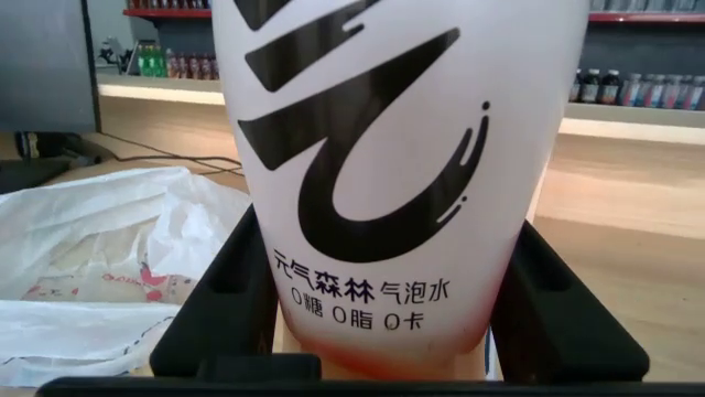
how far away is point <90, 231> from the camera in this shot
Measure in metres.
About 0.461 meters.
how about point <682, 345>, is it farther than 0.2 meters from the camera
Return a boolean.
True
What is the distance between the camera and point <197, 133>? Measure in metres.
About 0.696 meters.
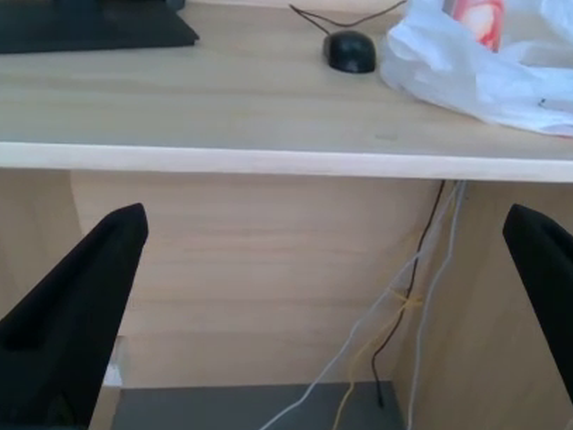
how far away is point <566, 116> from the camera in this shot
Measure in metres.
About 0.376 meters.
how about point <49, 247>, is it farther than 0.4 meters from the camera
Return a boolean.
True
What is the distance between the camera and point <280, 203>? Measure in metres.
About 0.899 meters.
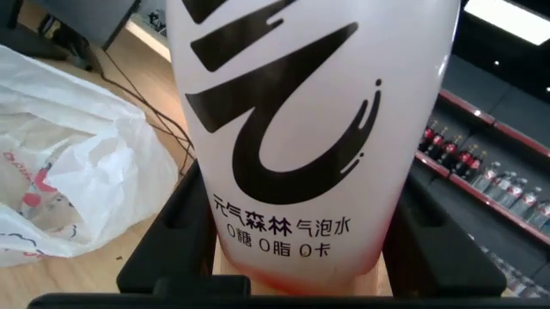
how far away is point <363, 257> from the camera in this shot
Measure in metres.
About 0.083 meters.
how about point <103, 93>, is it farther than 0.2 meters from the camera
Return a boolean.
True
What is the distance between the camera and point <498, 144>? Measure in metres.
About 1.797 meters.
